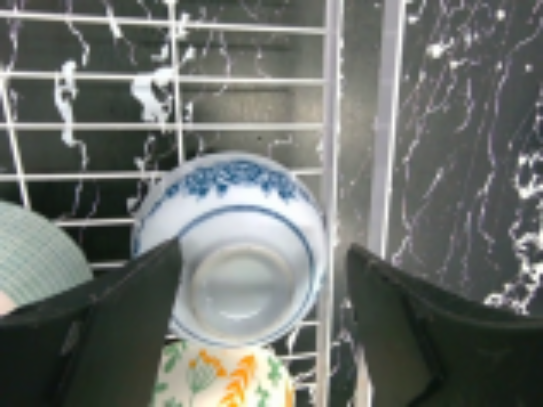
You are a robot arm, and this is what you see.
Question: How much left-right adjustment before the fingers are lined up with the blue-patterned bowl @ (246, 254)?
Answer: left 0.7 centimeters

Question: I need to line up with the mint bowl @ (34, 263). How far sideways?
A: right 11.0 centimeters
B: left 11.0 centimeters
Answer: B: left 11.0 centimeters

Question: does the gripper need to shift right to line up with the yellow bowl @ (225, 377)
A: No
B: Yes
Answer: A: No

